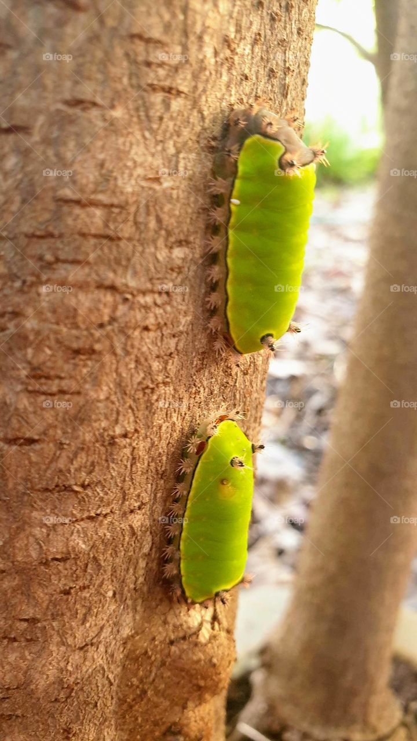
**Question:** gripper aperture needed for the caterpillar body segment at pixel (259, 227)?
**Answer:** 10 millimeters

**Question:** Camera distance of the caterpillar body segment at pixel (259, 227)?
a: 106 millimeters
b: 216 millimeters
**Answer:** a

**Question:** What length does the caterpillar body segment at pixel (259, 227) have?
**Answer:** 26 millimeters

